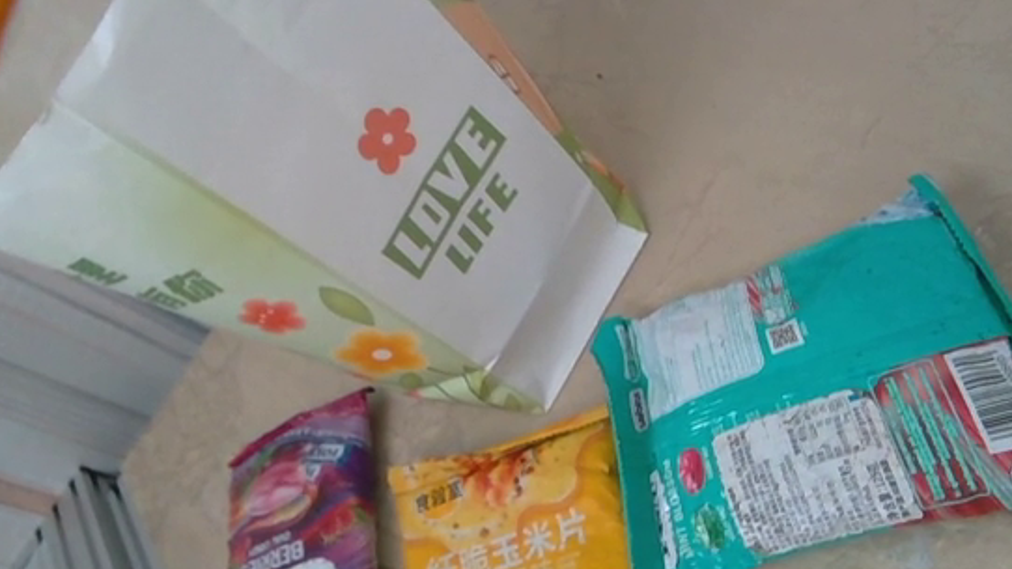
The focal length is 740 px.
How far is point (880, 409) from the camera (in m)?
0.251
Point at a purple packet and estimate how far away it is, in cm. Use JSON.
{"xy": [303, 480], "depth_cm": 43.9}
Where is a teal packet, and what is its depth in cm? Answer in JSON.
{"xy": [856, 388], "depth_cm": 25.7}
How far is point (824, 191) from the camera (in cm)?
33.7
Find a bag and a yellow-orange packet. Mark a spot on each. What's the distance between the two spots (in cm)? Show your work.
Bag: at (275, 153), depth ≈ 25.7 cm
Yellow-orange packet: at (512, 527), depth ≈ 34.7 cm
Offset in the image plane ≈ 17.6 cm
Depth offset = 34.7 - 25.7 = 9.0 cm
Total distance = √(offset in the image plane² + depth offset²) = √(17.6² + 9.0²) = 19.8 cm
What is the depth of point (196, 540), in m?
0.540
